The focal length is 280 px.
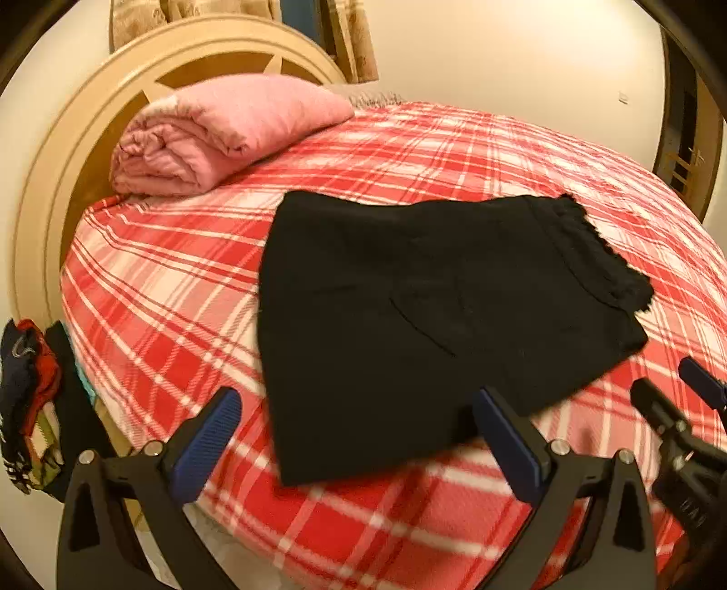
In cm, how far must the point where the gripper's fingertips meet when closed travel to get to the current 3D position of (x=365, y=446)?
3.2

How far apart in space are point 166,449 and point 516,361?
0.540 feet

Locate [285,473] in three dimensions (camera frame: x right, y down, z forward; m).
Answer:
(-0.036, 0.084, 0.121)

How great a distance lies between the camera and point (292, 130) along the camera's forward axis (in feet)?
1.57

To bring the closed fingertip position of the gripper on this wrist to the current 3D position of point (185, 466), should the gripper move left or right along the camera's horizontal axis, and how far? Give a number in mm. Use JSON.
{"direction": "left", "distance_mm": 51}

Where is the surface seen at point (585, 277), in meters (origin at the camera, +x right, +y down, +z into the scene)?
(0.185, -0.026, 0.166)

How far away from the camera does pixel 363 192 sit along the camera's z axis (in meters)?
0.34

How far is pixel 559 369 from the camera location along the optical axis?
0.414 feet

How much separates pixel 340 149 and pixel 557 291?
18.93 inches

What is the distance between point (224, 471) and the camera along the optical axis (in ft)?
0.48

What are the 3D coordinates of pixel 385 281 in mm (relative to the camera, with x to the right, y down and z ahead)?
(21, -19, 187)

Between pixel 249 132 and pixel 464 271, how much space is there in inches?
15.93

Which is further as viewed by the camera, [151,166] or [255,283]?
[151,166]

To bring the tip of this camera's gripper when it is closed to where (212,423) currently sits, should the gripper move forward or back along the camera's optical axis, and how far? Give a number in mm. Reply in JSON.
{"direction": "back", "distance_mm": 46}

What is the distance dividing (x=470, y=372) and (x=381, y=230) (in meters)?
0.12

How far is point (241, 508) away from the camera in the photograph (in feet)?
0.43

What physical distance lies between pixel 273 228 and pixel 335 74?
1.60 metres

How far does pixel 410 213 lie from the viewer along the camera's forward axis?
21.9 centimetres

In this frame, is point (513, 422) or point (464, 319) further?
point (464, 319)

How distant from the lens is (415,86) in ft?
4.58

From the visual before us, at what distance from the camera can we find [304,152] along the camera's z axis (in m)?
0.50

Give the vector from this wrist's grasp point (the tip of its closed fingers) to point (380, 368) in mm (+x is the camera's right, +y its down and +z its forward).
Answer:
(13, -4, 13)

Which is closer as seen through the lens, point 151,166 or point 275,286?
point 275,286

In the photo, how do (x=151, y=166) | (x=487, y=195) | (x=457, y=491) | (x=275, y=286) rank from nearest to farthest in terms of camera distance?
(x=457, y=491)
(x=275, y=286)
(x=487, y=195)
(x=151, y=166)

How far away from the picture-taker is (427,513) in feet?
0.40

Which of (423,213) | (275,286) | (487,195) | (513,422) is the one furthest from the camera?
(487,195)

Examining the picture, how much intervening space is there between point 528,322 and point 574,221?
143 mm
